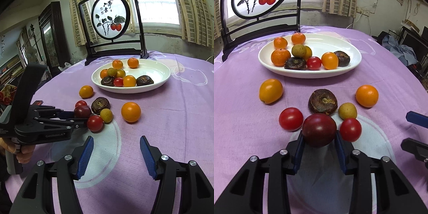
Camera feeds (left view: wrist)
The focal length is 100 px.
What's the as-the-crow-flies distance from the round bench @ (190, 115) to point (41, 172)?
=> 24.9 centimetres
Tell me the distance from the viewpoint to the round bench @ (190, 115).
=> 15.8 centimetres
Are the camera and point (102, 150) separated by more than 6.7 centimetres? (Y/N)
=> Y
Roughly how much farther back than point (144, 168) is point (177, 77)?
=> 14.7 centimetres
Compute the depth of point (104, 177) in camera coordinates.
=> 12.3 centimetres
Identify the one closer to the camera: point (49, 113) or point (41, 172).
=> point (41, 172)
How far is point (102, 150) away from point (104, 177)?
=> 4.8 centimetres
Give the depth of point (173, 140) relative to the camera.
=> 13.6 centimetres
